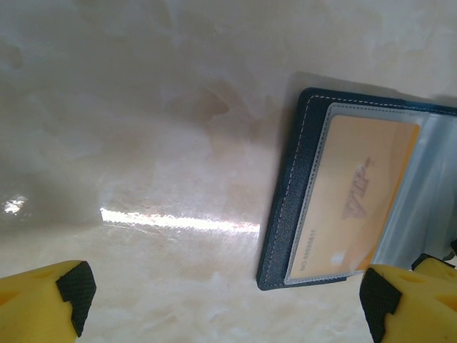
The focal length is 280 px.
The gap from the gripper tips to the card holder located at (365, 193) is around nine centimetres.
